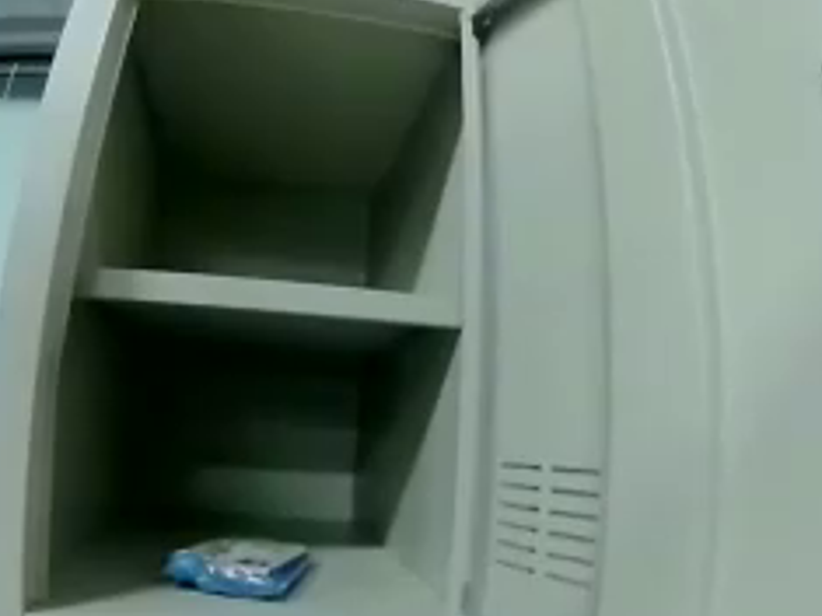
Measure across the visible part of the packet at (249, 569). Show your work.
Actual size ≈ 9.7 cm
Endpoints: (166, 561), (306, 575)
Size in pixels = sqrt((306 - 166)^2 + (575 - 561)^2) = 141 px
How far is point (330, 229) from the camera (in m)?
0.719
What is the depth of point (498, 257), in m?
0.313
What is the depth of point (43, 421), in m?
0.270
